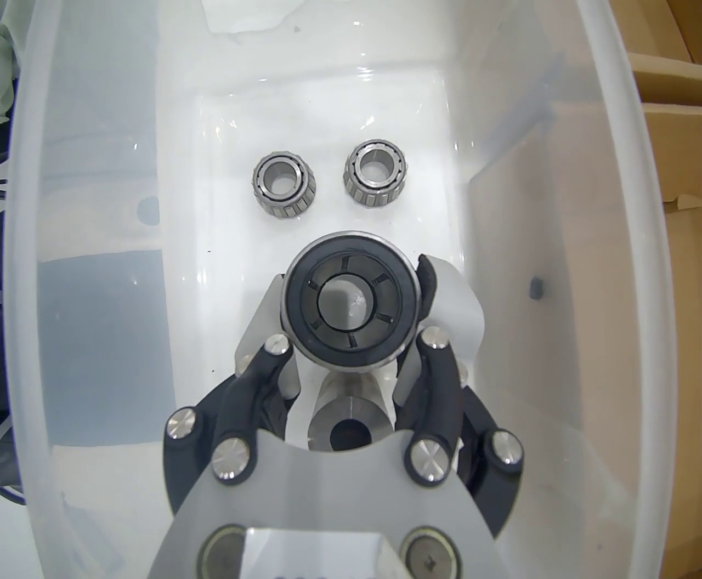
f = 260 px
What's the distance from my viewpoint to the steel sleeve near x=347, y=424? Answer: 0.113m
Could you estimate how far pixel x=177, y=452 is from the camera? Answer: 0.065m
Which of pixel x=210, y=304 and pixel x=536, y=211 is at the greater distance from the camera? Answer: pixel x=210, y=304
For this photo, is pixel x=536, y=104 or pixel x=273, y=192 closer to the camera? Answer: pixel x=536, y=104
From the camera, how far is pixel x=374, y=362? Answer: 0.096m
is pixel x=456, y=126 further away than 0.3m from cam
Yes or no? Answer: no
